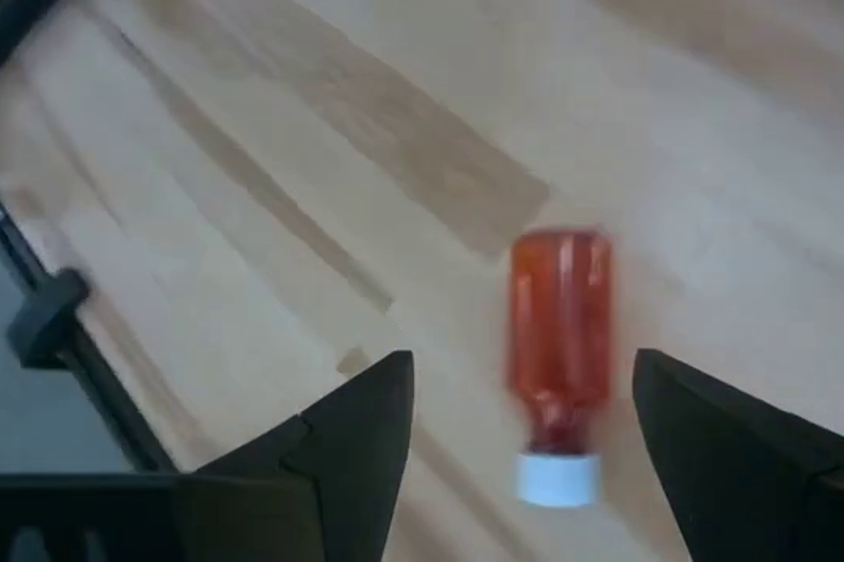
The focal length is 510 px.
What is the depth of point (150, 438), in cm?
27.7
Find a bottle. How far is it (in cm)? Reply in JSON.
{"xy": [559, 279], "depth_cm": 20.3}
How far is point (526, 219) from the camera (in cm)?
24.3
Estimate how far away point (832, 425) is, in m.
0.19
